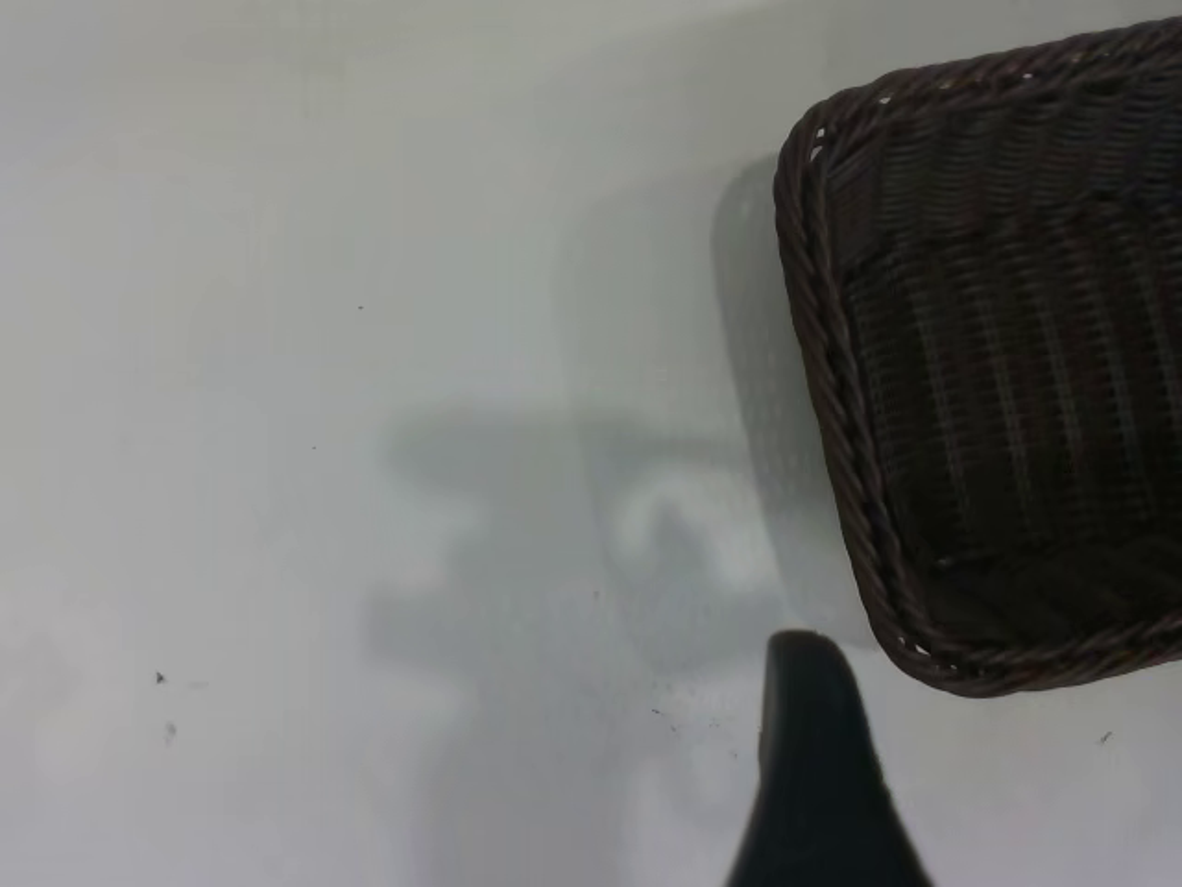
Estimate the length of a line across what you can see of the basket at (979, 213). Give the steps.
True size: about 19.9 cm
Opposite edges: (978, 60), (978, 695)
Size in pixels = 695 - 60 = 635 px
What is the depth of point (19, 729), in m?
0.435
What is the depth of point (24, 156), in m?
0.446
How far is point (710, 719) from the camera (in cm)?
44.3
